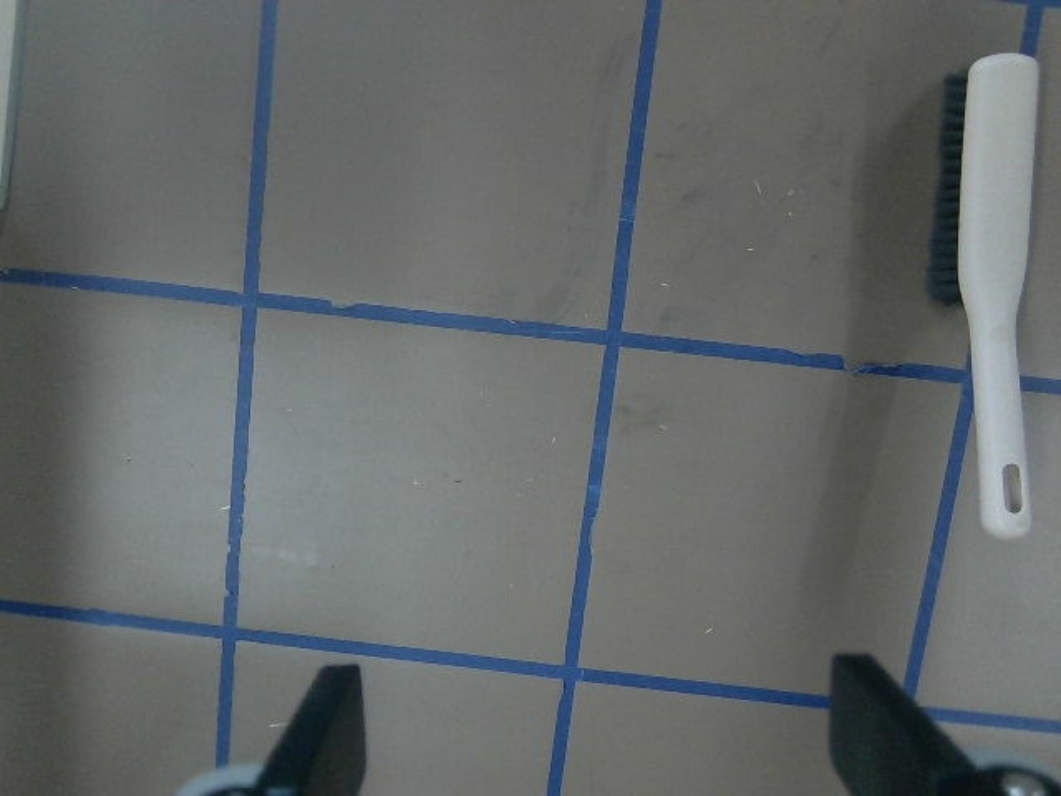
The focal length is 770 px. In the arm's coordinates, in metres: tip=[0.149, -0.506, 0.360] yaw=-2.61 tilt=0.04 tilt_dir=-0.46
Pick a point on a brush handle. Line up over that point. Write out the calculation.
Brush handle: pixel (1003, 82)
Where the gripper would land: (567, 446)
Gap right in the image: about 0.246 m
Gap up in the image: about 0.210 m
Image right, in the arm's axes = (cos(yaw), sin(yaw)) = (cos(-2.61), sin(-2.61)) = (-0.862, -0.507)
Image up, in the arm's axes = (-sin(yaw), cos(yaw)) = (0.507, -0.862)
Move = gap right * image right + gap up * image up = 0.246 * (-0.862, -0.507) + 0.210 * (0.507, -0.862) = (-0.106, -0.306) m
Goal = tip + move = (0.149, -0.506) + (-0.106, -0.306) = (0.043, -0.812) m
Length of the move = sqrt((-0.106)^2 + (-0.306)^2) = 0.324 m
Already lined up (within 0.02 m)? 0.324 >= 0.02, so no
